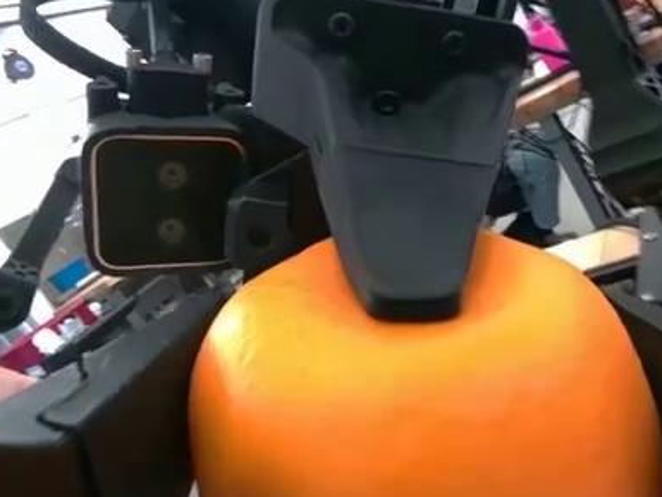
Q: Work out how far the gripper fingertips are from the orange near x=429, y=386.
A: 38mm
